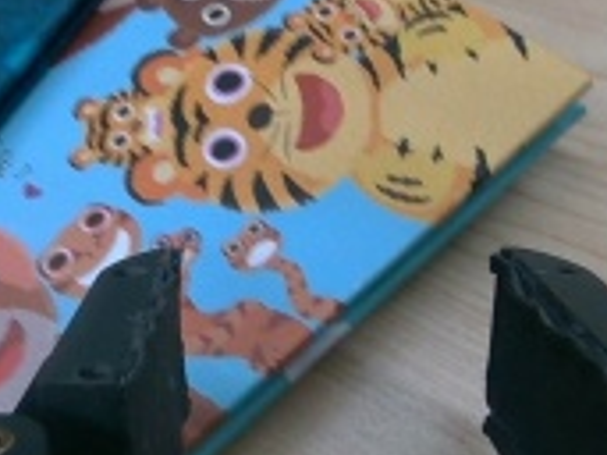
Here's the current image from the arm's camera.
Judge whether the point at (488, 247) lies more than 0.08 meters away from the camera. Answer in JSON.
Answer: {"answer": true}
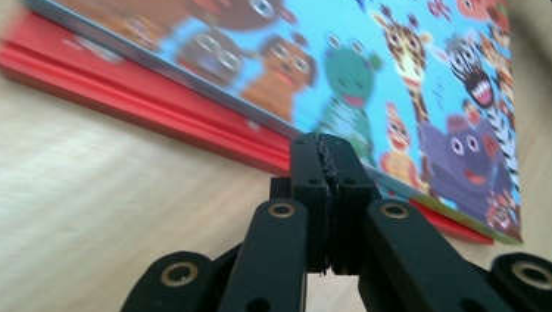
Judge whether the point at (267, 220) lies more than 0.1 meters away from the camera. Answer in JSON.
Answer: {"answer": false}
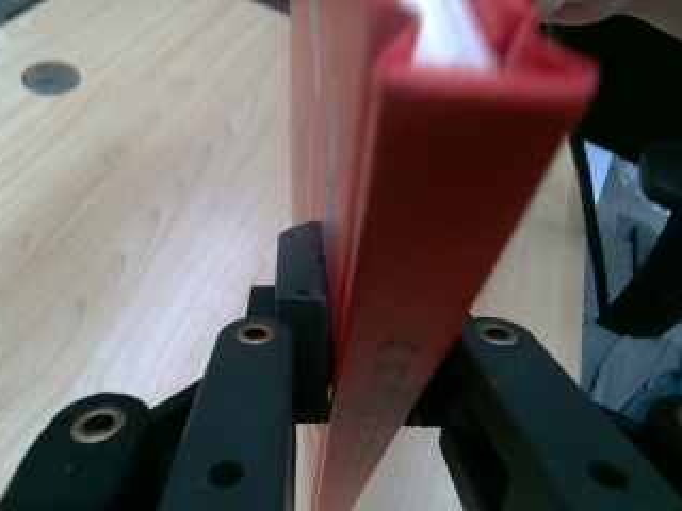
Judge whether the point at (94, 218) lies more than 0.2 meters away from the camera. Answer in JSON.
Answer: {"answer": true}
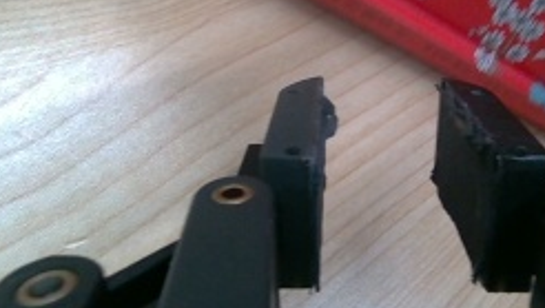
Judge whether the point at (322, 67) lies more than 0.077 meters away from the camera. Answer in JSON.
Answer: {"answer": true}
